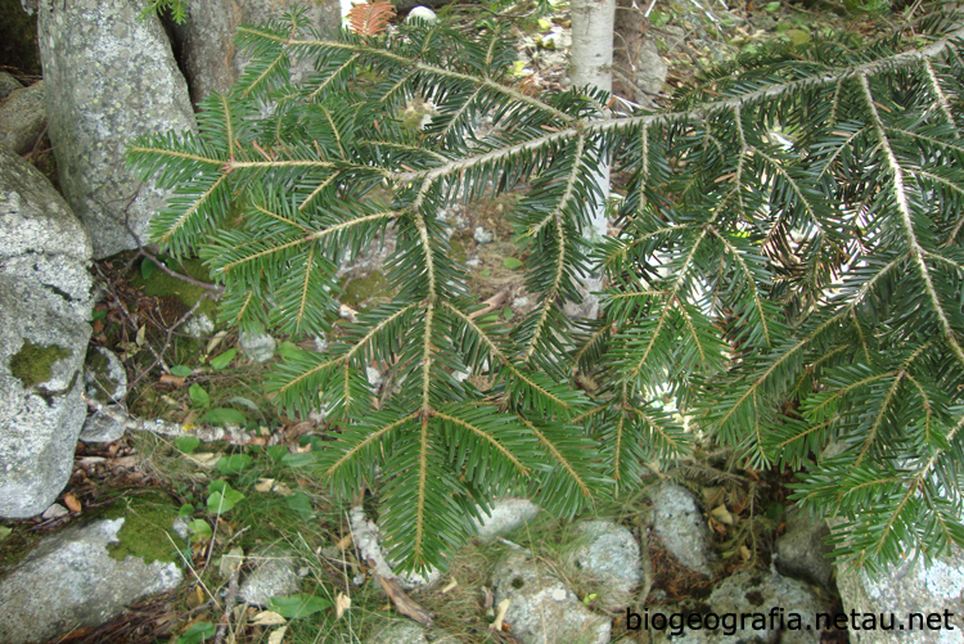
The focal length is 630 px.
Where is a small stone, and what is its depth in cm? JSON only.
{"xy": [683, 528], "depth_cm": 93.8}
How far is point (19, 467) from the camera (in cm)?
78.1
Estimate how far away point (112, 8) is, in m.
0.86
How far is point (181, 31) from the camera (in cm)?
94.2
